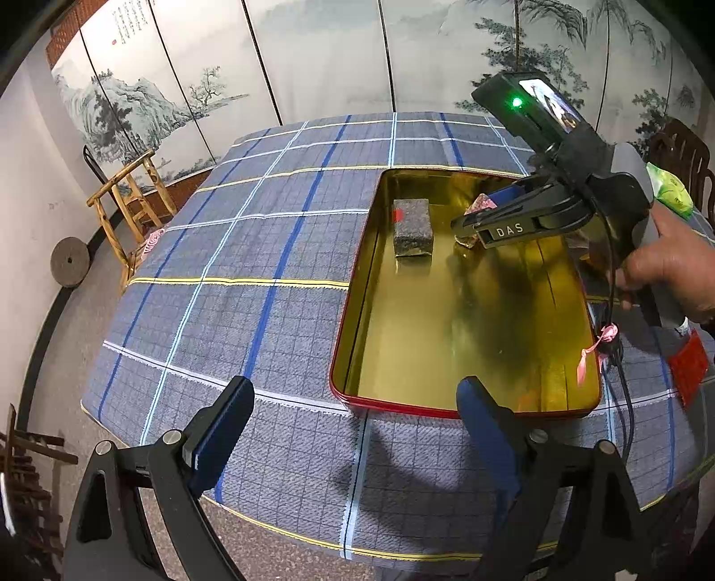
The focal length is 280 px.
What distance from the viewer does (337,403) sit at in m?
0.192

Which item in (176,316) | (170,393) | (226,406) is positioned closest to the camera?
(226,406)

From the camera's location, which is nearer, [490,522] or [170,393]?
[490,522]

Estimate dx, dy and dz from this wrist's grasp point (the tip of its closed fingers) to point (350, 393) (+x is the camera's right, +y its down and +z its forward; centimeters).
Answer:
(-0.4, 2.9, 6.1)

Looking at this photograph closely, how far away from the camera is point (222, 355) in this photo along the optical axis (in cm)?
22.8

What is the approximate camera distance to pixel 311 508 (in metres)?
0.150

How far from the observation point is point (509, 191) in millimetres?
217

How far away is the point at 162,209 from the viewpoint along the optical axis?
1.448 m

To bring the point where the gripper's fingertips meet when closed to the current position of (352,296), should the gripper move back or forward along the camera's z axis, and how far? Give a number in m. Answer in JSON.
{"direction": "forward", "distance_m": 0.061}

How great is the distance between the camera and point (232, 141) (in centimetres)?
110.6

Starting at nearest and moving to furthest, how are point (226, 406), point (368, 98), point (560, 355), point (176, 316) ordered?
1. point (226, 406)
2. point (560, 355)
3. point (176, 316)
4. point (368, 98)

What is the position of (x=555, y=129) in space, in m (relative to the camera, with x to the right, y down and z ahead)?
(0.109, -0.096, 0.098)

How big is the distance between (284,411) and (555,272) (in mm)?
258

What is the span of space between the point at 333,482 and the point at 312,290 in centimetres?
16.6

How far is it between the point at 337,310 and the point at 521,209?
16.6cm

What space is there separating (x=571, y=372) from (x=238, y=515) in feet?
0.904

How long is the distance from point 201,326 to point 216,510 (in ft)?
0.587

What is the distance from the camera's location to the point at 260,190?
38.2 cm

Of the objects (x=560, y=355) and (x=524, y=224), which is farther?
(x=560, y=355)

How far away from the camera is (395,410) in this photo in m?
0.142

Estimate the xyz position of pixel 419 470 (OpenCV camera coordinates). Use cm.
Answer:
(4.2, 11.1, 15.7)

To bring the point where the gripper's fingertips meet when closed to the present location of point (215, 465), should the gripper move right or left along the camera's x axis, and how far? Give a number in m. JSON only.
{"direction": "left", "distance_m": 0.042}

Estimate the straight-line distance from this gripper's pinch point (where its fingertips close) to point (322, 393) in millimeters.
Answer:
79

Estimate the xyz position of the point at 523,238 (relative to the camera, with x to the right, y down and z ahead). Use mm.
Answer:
(107, -42, 149)

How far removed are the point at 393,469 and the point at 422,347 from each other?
0.311ft

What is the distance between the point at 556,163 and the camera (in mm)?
109
